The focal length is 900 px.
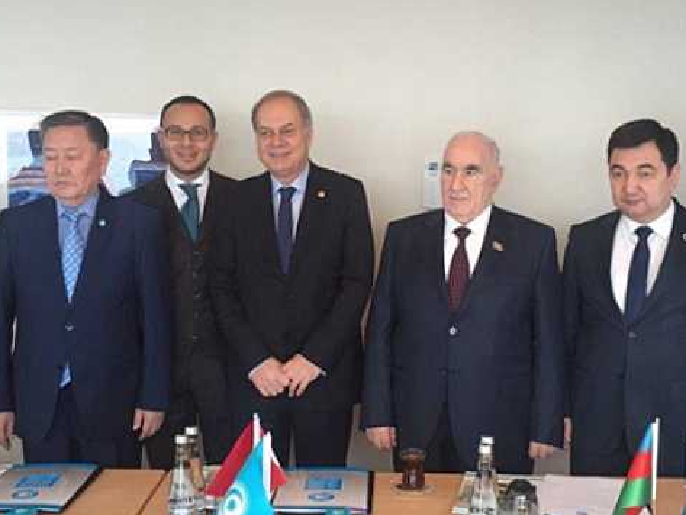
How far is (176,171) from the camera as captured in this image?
3.50m

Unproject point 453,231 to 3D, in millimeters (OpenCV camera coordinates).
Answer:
(373, -88, 3039)

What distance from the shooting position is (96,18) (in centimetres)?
401

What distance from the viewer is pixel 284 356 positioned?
317cm

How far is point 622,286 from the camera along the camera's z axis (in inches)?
116

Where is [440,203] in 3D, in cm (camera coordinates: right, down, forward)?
(44, -24, 406)

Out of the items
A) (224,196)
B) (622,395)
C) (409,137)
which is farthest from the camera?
(409,137)

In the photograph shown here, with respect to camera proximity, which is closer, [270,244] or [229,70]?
[270,244]

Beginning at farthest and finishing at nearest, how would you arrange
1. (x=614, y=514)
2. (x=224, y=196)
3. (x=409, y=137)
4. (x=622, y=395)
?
1. (x=409, y=137)
2. (x=224, y=196)
3. (x=622, y=395)
4. (x=614, y=514)

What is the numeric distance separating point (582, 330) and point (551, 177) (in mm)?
1259

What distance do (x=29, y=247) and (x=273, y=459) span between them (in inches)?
53.5

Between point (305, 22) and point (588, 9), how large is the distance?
1.27 metres

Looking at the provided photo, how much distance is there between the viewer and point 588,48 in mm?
4056

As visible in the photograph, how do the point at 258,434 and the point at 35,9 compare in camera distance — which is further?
the point at 35,9

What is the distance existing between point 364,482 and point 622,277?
3.86ft

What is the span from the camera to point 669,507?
2.21 meters

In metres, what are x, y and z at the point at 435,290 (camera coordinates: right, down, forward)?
(0.31, 0.11, 2.98)

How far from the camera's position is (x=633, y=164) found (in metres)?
2.90

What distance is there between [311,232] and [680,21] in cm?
209

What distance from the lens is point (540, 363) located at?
9.64ft

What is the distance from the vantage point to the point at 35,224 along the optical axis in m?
2.95

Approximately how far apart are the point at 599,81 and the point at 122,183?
2219 millimetres

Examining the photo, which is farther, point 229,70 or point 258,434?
point 229,70
